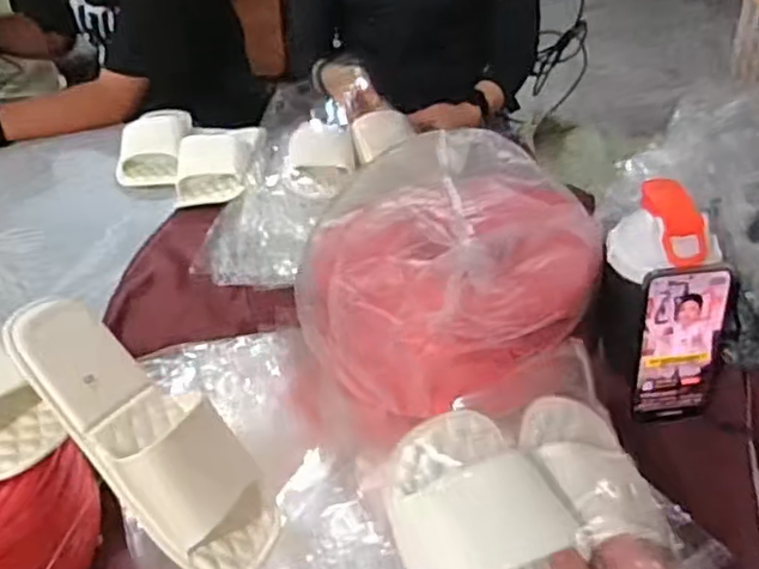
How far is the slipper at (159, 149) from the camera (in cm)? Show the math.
Opposite edges: (121, 133), (192, 133)
True size parallel to the image plane ≈ 11.4 cm
Size in the image = 192 - 121 = 71 px
Focal length ≈ 750 px
Depth = focal length · true size / size in the image = 750 · 11.4 / 71 = 120.4 cm
